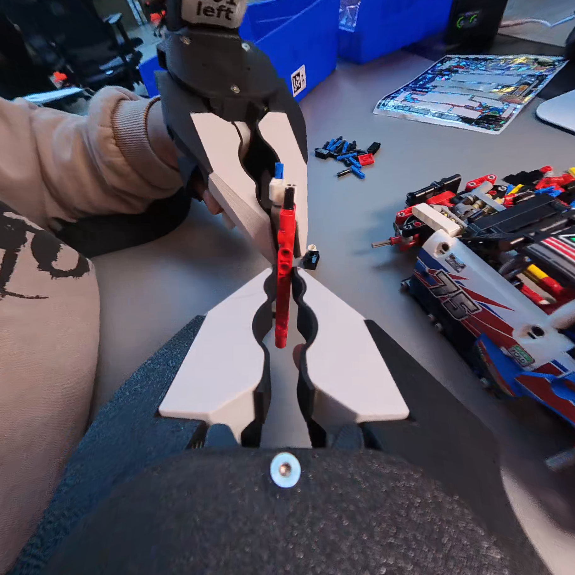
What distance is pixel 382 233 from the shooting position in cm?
23.7

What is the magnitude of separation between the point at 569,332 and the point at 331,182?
244mm

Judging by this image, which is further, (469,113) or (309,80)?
(309,80)

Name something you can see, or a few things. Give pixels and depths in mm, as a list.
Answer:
- grey table (361, 219): 253 mm
- sticker sheet (469, 92): 335 mm
- thin red beam (284, 285): 139 mm
- race car (508, 285): 135 mm

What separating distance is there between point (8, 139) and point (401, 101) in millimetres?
457

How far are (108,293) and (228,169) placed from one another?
8.38 inches

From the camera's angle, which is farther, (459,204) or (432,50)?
(432,50)

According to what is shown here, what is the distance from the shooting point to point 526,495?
121mm

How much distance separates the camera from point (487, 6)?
0.395 meters

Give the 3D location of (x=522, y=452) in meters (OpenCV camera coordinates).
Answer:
(0.123, 0.086, 0.131)

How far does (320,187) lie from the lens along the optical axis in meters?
0.297

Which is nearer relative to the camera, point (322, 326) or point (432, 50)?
point (322, 326)

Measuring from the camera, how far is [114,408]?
6.3cm

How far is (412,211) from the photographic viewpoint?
19.4cm

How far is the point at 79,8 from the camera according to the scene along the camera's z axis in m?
1.955

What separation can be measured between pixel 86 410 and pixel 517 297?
29.1 cm

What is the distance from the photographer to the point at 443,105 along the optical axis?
326 millimetres

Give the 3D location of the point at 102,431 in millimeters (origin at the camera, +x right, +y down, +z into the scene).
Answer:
(-43, 34, 59)
